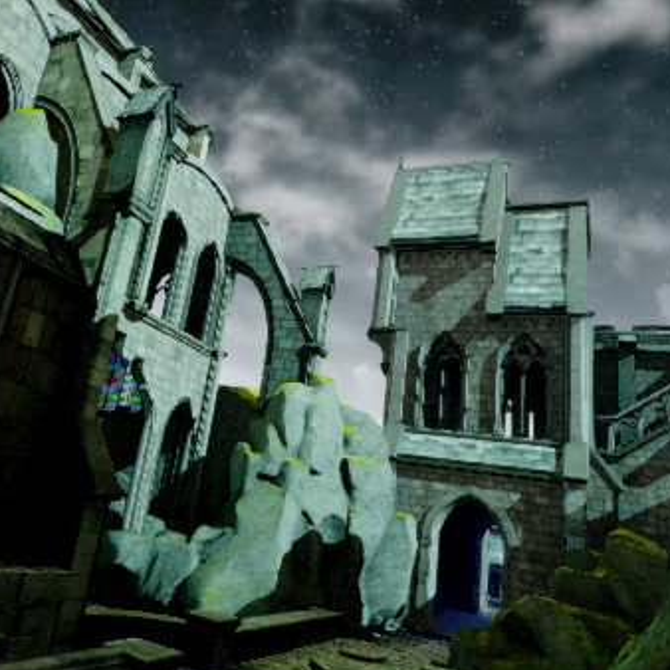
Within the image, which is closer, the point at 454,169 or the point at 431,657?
the point at 431,657

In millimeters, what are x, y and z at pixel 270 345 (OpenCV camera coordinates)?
(-2734, 349, 25382)

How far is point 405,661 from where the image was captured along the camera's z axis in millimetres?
19394

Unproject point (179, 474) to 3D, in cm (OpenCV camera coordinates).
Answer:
(-628, 543, 2488)

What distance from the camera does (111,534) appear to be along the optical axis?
2170cm

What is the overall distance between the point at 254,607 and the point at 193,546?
10.2 feet

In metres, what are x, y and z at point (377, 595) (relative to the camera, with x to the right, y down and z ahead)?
(1.22, 8.82, 23.09)

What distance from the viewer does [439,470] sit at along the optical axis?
2665 centimetres

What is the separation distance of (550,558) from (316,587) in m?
8.78

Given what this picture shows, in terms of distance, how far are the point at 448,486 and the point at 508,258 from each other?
10.5m

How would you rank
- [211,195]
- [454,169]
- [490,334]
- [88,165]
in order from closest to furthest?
[88,165] < [211,195] < [490,334] < [454,169]

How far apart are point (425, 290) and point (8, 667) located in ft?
81.2

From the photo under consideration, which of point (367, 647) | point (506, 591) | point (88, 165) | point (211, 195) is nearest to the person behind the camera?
point (88, 165)

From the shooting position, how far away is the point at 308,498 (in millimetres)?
22206

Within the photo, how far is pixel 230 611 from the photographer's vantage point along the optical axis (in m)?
19.3

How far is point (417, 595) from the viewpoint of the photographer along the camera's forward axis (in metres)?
25.5

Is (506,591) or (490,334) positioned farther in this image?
(490,334)

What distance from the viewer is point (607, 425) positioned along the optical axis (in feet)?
86.9

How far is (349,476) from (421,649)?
18.5ft

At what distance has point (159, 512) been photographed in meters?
24.9

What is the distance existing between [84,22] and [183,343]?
44.2 ft

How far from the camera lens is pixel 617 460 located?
26.1 meters

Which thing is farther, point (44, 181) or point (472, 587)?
point (472, 587)
